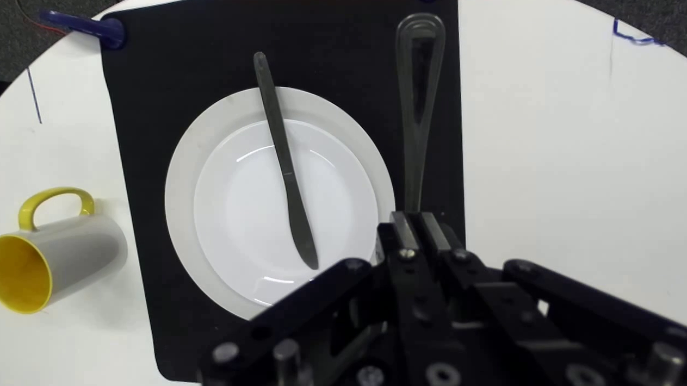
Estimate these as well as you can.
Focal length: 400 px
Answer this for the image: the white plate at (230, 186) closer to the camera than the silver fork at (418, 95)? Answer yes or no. no
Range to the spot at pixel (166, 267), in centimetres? 46.2 cm
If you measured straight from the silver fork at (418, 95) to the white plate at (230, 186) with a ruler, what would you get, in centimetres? 28.2 cm
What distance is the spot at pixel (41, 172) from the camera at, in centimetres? 47.7 cm
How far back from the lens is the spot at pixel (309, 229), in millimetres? 391 mm
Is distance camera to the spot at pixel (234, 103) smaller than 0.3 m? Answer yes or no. no
